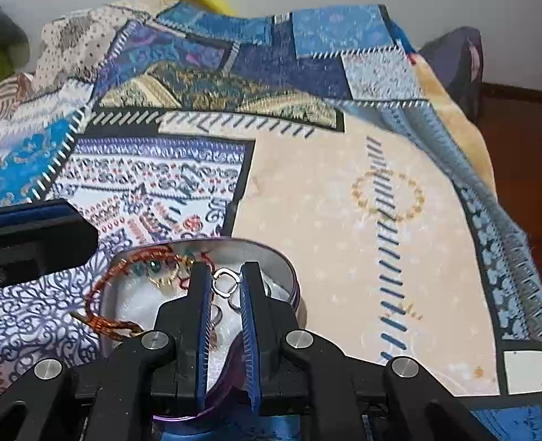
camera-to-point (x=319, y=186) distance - 24.3 cm
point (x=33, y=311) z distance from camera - 17.3 cm
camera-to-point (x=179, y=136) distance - 27.5 cm
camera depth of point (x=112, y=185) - 25.4 cm
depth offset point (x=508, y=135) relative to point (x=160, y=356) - 115.4 cm
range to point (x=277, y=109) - 29.7 cm
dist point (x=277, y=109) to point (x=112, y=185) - 15.8 cm
